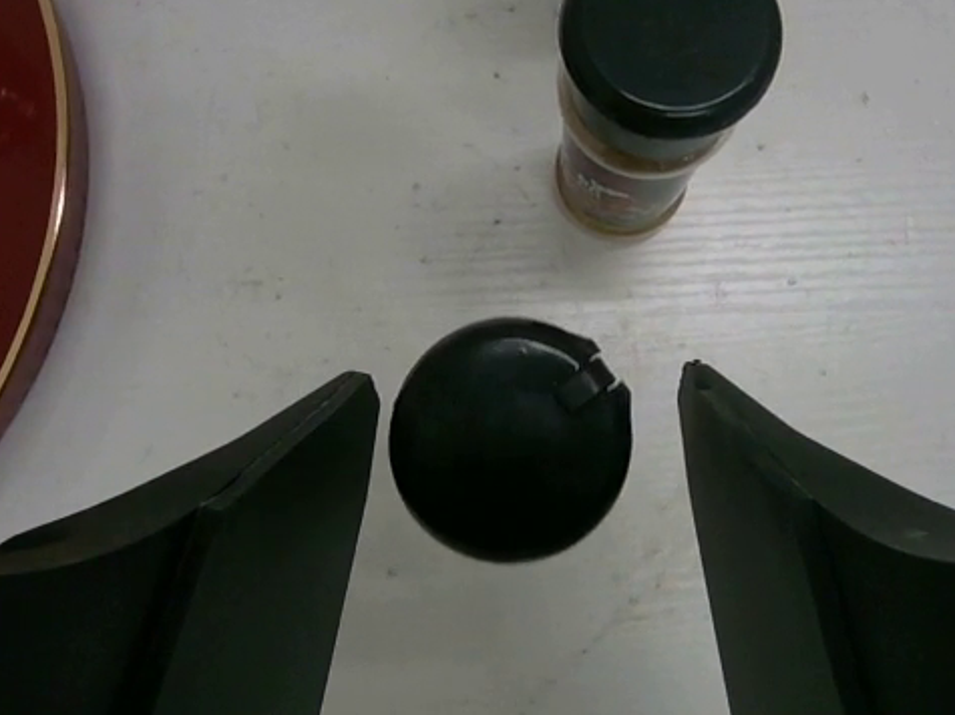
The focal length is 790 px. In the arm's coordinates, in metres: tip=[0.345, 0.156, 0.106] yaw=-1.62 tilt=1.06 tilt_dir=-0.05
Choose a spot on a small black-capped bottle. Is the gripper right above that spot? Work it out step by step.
Small black-capped bottle: at (511, 446)
Going straight down, the gripper lands at: (525, 386)
Offset right in the image: about -0.003 m
Offset up in the image: about -0.010 m
Image right, in the arm's axes = (cos(yaw), sin(yaw)) = (cos(-1.62), sin(-1.62)) = (-0.049, -0.999)
Image up, in the arm's axes = (-sin(yaw), cos(yaw)) = (0.999, -0.049)
Move = offset right * image right + offset up * image up = -0.003 * (-0.049, -0.999) + (-0.010) * (0.999, -0.049) = (-0.010, 0.003) m
New position = tip + move = (0.345, 0.156) + (-0.010, 0.003) = (0.335, 0.159) m
Length of the move = sqrt((-0.010)^2 + 0.003^2) = 0.010 m
Lined up (within 0.02 m)? 0.010 < 0.02, so yes
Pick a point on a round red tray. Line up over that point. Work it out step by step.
Round red tray: at (7, 197)
Going straight down, the gripper lands at: (525, 386)
Offset right in the image: about -0.159 m
Offset up in the image: about 0.064 m
Image right, in the arm's axes = (cos(yaw), sin(yaw)) = (cos(-1.62), sin(-1.62)) = (-0.049, -0.999)
Image up, in the arm's axes = (-sin(yaw), cos(yaw)) = (0.999, -0.049)
Move = offset right * image right + offset up * image up = -0.159 * (-0.049, -0.999) + 0.064 * (0.999, -0.049) = (0.072, 0.156) m
New position = tip + move = (0.345, 0.156) + (0.072, 0.156) = (0.417, 0.312) m
Length of the move = sqrt(0.072^2 + 0.156^2) = 0.172 m
Lined up to begin with (within 0.02 m)? 0.172 >= 0.02, so no
